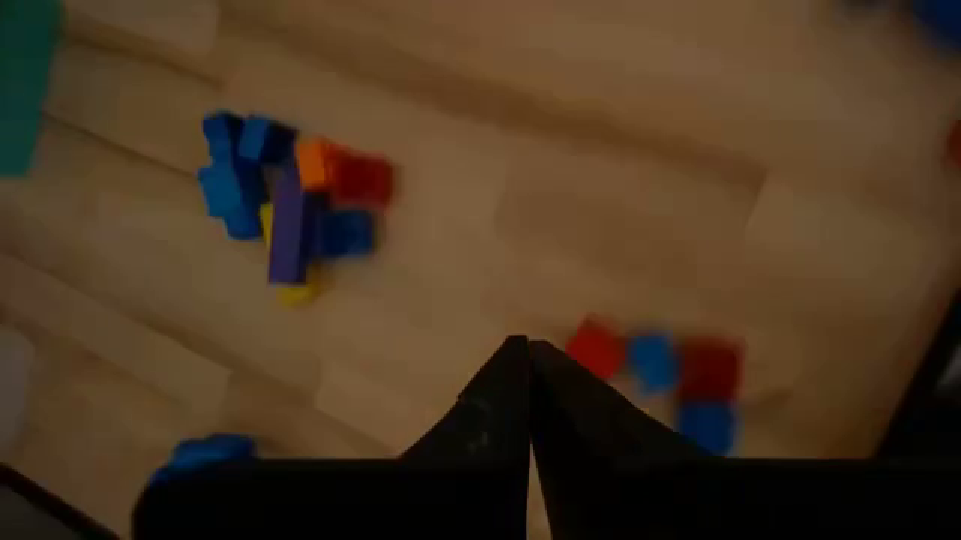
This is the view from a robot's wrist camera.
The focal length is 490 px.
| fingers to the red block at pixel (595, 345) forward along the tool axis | 6.6 inches |
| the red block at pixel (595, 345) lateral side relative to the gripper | right |
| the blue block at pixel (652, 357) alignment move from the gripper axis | right 3.5 inches; down 3.6 inches |
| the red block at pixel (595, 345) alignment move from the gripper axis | right 2.2 inches; down 3.6 inches |
